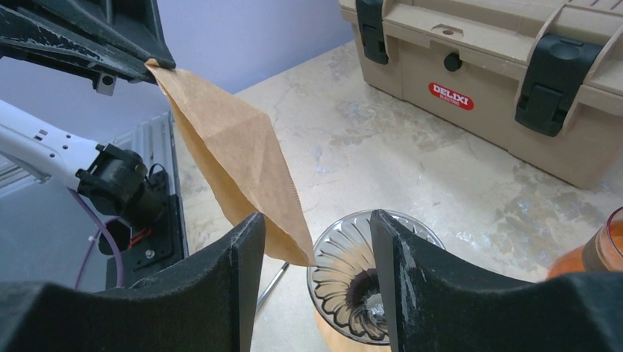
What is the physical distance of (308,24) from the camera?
0.717m

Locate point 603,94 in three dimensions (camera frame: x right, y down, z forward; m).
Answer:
(0.268, -0.075, 0.290)

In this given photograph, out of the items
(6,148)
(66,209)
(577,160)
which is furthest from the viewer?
(66,209)

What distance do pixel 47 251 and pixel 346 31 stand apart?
0.753 metres

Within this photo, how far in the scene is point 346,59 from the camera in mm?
719

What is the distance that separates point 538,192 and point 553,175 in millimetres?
31

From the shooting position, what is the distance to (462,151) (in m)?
0.493

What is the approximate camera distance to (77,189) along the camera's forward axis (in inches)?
18.11

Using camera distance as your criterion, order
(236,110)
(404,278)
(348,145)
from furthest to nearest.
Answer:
(348,145) → (236,110) → (404,278)

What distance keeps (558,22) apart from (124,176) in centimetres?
55.2

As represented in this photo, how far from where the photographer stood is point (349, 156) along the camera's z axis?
547 mm

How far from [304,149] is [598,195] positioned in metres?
0.427

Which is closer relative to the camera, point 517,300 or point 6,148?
point 517,300

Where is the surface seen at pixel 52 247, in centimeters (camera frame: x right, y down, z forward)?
(-47.3, 13.2, 59.0)

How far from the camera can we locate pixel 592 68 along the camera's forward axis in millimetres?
285

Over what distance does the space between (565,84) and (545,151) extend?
127 mm

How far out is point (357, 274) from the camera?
0.984 ft

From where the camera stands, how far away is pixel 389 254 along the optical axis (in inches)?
4.27

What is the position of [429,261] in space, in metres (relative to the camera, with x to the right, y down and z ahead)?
(0.030, 0.022, 0.082)

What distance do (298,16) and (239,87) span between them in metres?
0.206

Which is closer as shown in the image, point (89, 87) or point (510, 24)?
point (510, 24)

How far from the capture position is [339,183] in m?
0.519
